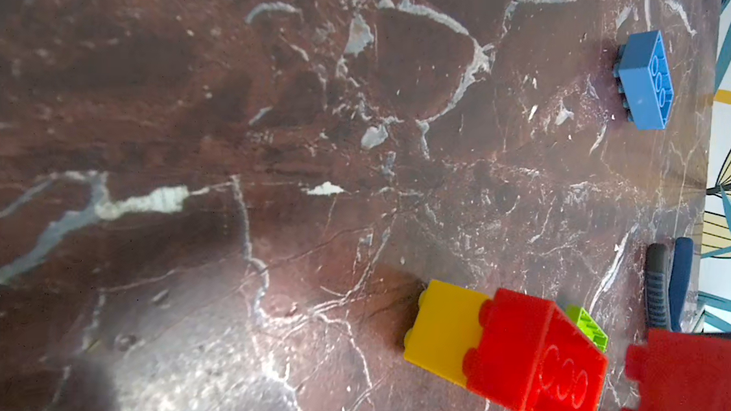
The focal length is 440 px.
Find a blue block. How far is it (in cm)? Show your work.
Pixel: (645, 76)
Opposite edges: (634, 34), (653, 129)
Size in pixels = sqrt((653 - 634)^2 + (129 - 34)^2) = 97 px
True size ≈ 6.9 cm
Depth = focal length * true size / size in pixels = 440 * 6.9 / 97 = 31.3 cm
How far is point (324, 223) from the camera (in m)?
0.145
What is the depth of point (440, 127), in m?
0.183
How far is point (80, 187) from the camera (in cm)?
9.7
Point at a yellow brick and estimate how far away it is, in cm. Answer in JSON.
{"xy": [445, 333], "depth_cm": 16.3}
